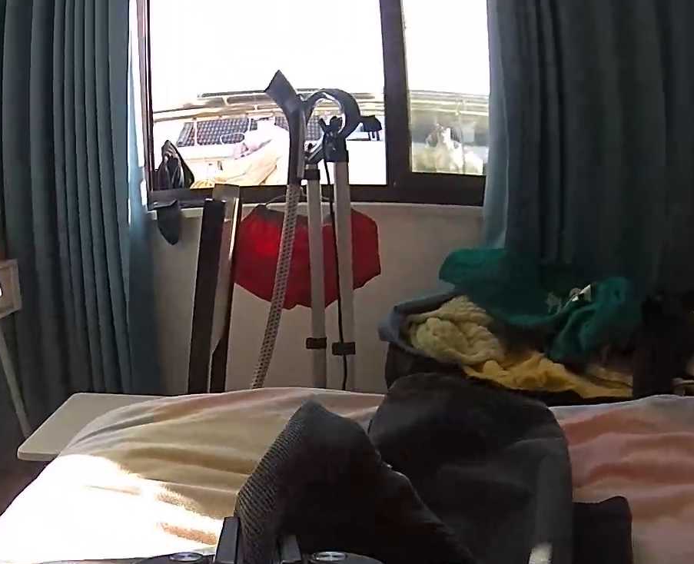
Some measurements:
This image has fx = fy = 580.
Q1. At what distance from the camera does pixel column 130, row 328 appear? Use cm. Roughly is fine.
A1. 171 cm

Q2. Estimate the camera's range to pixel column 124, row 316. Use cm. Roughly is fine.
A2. 170 cm

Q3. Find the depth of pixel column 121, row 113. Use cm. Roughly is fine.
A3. 164 cm

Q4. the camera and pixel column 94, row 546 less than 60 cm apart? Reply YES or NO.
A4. YES

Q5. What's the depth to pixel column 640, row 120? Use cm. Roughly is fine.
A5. 173 cm

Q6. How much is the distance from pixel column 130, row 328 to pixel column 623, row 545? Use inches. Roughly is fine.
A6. 63 in

